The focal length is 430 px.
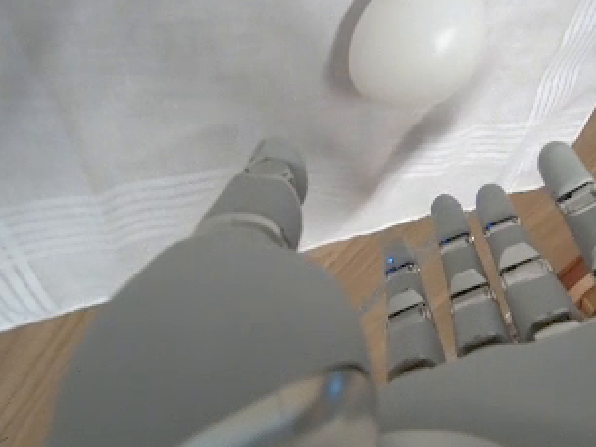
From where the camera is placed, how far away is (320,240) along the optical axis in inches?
11.03

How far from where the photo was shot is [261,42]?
183 millimetres

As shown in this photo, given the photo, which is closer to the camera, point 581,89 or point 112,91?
point 112,91

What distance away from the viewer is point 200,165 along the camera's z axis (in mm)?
216

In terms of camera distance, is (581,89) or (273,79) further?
(581,89)

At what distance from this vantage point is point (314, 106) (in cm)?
21.0

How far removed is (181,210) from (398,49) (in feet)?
0.410

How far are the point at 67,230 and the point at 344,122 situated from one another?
0.132m

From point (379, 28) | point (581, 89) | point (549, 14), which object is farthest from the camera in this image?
point (581, 89)

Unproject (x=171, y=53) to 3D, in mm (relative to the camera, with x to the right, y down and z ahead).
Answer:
(-43, -57, 178)

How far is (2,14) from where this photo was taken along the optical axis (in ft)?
0.514

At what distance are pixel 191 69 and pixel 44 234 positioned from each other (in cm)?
9.5

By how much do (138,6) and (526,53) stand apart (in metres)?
0.187

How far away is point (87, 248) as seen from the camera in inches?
9.07

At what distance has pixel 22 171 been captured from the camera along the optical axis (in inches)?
7.70

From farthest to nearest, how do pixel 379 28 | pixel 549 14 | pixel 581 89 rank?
pixel 581 89 > pixel 549 14 > pixel 379 28

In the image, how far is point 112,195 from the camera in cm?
21.4

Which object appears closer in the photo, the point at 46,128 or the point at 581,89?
the point at 46,128

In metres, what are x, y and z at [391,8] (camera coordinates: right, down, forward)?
(0.039, -0.079, 0.175)

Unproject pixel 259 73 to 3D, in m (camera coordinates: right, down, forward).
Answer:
(-0.013, -0.057, 0.192)

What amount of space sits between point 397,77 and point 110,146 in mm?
121

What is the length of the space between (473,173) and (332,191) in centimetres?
10.6

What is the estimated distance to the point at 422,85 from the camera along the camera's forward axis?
195 mm
